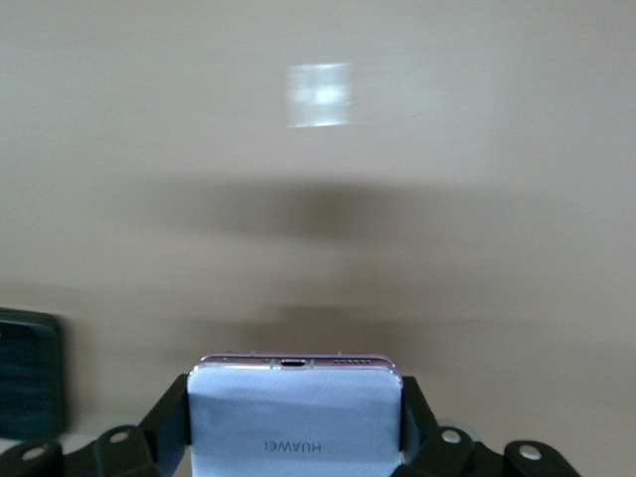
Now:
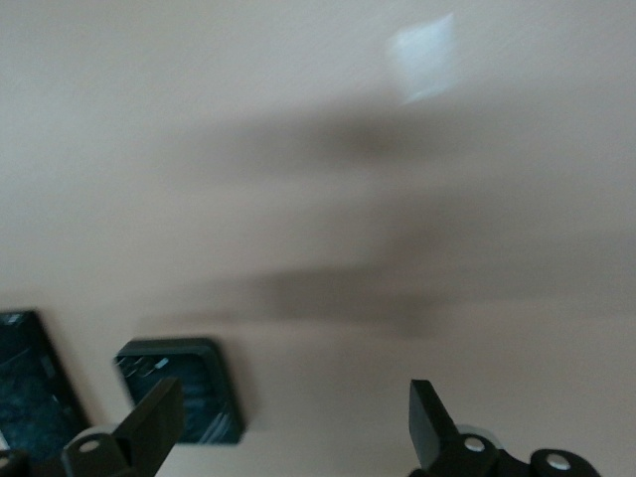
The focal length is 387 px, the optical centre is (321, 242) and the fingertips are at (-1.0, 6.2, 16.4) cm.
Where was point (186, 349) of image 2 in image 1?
[23, 324]
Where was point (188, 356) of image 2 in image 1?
[20, 330]
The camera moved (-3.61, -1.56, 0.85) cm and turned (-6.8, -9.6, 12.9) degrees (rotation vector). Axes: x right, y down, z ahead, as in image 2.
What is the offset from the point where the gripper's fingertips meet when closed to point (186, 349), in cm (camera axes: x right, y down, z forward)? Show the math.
In image 1: (23, 324)
Lens distortion: small
With the camera's turn undone = (23, 324) rotated by (6.8, 9.6, -12.9) degrees = (138, 321)
Parallax in x = 138 − 186 = -48 px
Pixels from centre = 138 − 321 = -183 px
Depth = (focal length × move right − pixels from centre × move ahead) / parallax = (387 × (-3.61) − (-183) × 0.85) / (-48) = (-1397.07 − (-155.55)) / (-48) = -1241.52 / (-48) = 25.9 cm
Right of the camera = (x − centre x) × depth / focal length = (186 − 321) × 25.9 / 387 = -9.0 cm
Down from the camera = (y − centre y) × depth / focal length = (349 − 242) × 25.9 / 387 = 7.2 cm
Offset = (right, down, depth) − fingertips = (-9.0, 7.2, 25.9) − (-1.0, 6.2, 16.4) = (-8.0, 1.0, 9.5) cm
Would the fingertips close on that exact spot? no
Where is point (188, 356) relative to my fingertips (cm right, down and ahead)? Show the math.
In image 1: (20, 330)
Lens distortion: small
With the camera's turn undone = (20, 330) rotated by (6.8, 9.6, -12.9) degrees = (137, 327)
Parallax in x = 137 − 188 = -51 px
Pixels from centre = 137 − 321 = -184 px
Depth = (focal length × move right − pixels from centre × move ahead) / parallax = (387 × (-3.61) − (-184) × 0.85) / (-51) = (-1397.07 − (-156.4)) / (-51) = -1240.67 / (-51) = 24.3 cm
Right of the camera = (x − centre x) × depth / focal length = (188 − 321) × 24.3 / 387 = -8.4 cm
Down from the camera = (y − centre y) × depth / focal length = (356 − 242) × 24.3 / 387 = 7.2 cm
Offset = (right, down, depth) − fingertips = (-8.4, 7.2, 24.3) − (-1.0, 6.2, 16.4) = (-7.4, 1.0, 7.9) cm
Would the fingertips close on that exact spot? no
